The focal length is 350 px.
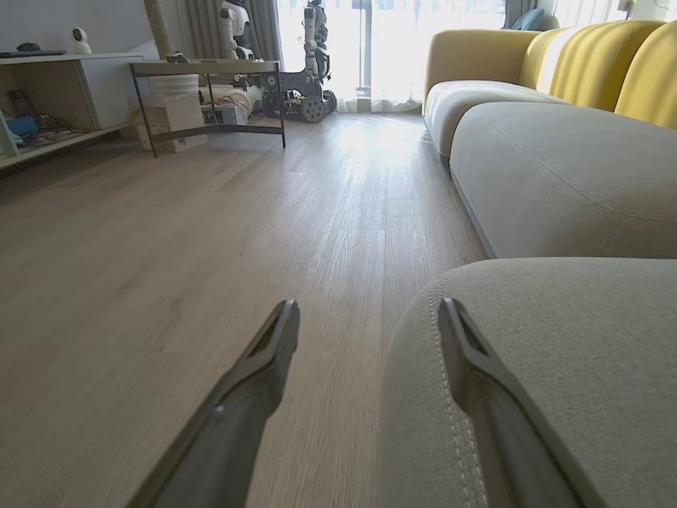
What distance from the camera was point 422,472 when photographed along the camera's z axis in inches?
8.13

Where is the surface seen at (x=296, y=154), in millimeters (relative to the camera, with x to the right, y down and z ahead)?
(-250, -598, 2149)

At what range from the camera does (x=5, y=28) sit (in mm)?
1767

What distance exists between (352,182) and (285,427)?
125.1cm

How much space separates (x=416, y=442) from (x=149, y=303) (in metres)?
0.828

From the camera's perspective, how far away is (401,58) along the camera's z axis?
3.476 meters

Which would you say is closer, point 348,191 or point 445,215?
point 445,215

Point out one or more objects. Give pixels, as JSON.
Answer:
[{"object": "side table", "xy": [209, 69]}]

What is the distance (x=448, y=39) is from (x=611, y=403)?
2.835 metres

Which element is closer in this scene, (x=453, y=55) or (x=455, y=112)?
(x=455, y=112)

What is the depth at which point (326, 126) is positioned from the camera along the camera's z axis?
293.8 cm

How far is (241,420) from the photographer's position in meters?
0.076

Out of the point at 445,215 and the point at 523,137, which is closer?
the point at 523,137

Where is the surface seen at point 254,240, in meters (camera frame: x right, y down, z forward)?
(-0.268, -0.042, 1.155)

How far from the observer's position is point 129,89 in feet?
6.847

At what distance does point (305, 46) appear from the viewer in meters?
2.976

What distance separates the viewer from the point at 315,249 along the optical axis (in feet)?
3.568

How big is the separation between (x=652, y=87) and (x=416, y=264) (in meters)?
1.014
